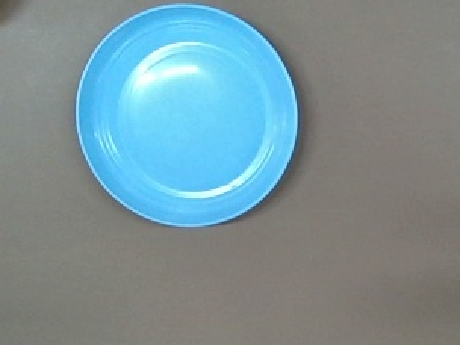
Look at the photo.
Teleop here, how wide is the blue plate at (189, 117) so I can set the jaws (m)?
0.202
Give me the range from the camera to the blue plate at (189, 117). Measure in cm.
54.2
